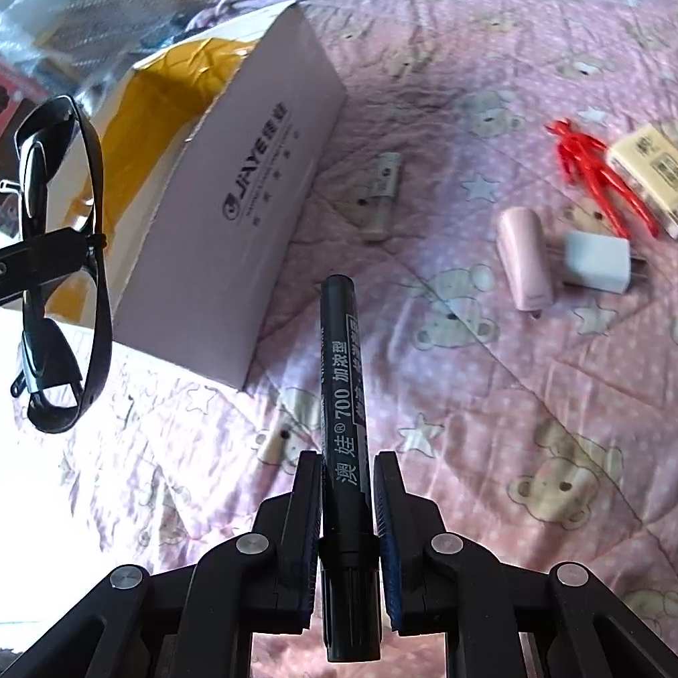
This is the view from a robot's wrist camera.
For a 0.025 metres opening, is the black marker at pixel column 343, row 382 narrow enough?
Yes.

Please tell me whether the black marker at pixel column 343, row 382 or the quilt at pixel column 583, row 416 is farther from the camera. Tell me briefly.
The more distant is the quilt.

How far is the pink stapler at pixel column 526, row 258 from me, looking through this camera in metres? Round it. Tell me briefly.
The pink stapler at pixel column 526, row 258 sits about 0.21 metres away.

